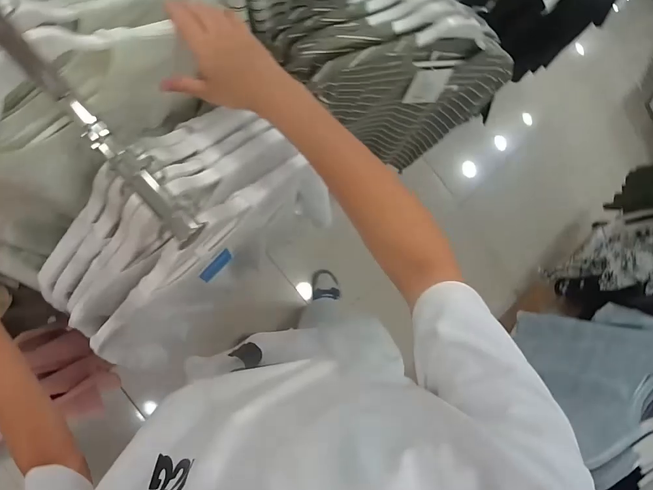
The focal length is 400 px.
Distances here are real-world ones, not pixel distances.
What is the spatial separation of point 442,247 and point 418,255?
0.028 m

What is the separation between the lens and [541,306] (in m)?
1.443

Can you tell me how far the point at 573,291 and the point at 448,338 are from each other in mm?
1236

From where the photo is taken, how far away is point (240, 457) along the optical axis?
0.278m

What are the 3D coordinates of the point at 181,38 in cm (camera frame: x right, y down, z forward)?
(-14.8, -23.2, 38.4)

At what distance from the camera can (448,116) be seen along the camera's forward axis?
93.7 cm

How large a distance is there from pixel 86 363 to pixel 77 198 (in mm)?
403

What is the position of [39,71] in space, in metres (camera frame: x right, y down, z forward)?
(-0.247, -0.164, 0.271)

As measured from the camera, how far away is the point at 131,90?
0.429 metres

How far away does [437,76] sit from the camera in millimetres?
715

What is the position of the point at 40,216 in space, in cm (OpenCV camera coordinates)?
(-41.5, -4.8, 48.3)

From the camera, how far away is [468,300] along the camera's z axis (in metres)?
0.339

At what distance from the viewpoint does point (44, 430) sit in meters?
0.315

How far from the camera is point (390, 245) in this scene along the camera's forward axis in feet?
1.365

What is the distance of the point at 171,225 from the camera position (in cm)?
33.1
